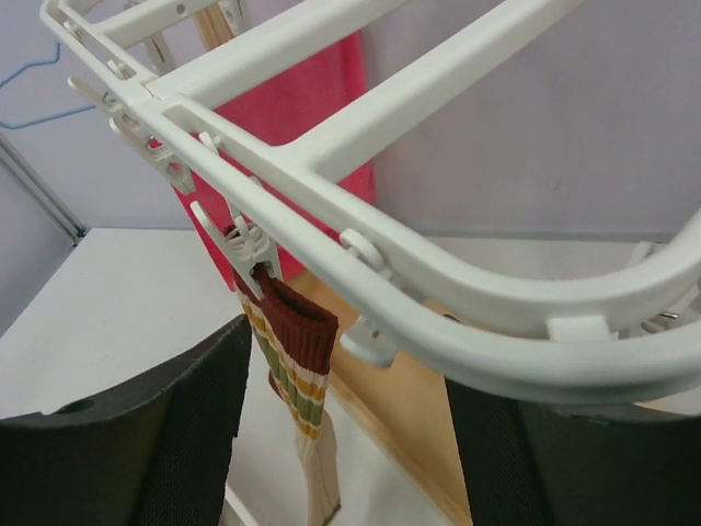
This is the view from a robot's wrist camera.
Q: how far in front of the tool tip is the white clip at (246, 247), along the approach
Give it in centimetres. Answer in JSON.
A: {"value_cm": 3.8}
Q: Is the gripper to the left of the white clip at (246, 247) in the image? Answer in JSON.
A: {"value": false}
